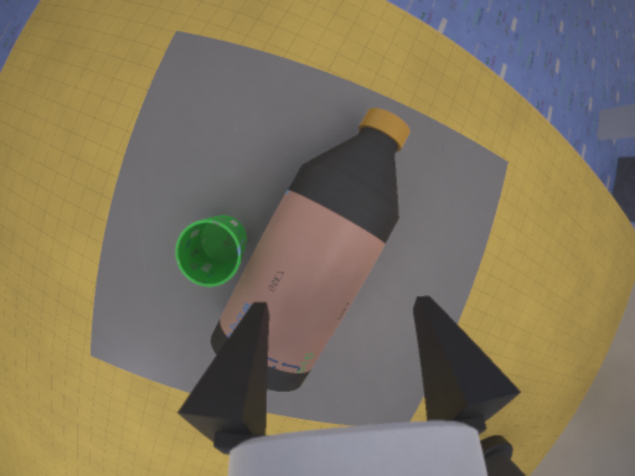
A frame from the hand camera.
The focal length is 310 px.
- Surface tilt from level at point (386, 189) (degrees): 38°
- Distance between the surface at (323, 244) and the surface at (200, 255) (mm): 87 millimeters
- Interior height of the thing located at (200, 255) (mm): 54 millimeters
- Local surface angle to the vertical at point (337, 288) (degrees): 68°
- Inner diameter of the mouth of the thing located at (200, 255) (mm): 32 millimeters
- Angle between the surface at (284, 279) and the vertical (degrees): 64°
